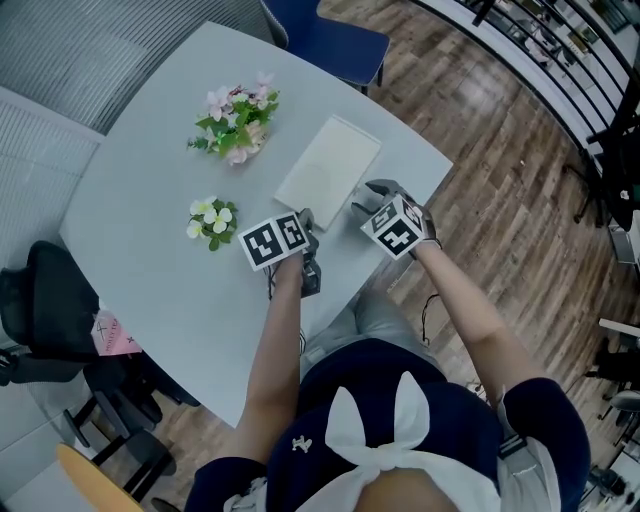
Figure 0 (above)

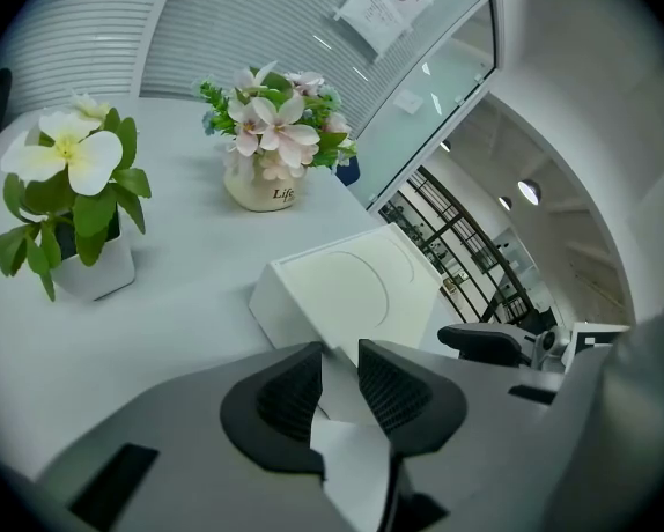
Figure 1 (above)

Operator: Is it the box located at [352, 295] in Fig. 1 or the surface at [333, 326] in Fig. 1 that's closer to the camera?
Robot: the surface at [333, 326] in Fig. 1
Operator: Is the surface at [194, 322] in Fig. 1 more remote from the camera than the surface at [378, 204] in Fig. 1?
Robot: no
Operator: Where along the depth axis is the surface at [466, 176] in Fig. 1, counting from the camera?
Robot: 11.1 ft
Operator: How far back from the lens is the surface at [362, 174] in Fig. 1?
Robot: 6.5 ft
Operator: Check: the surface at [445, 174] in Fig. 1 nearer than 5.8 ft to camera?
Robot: no
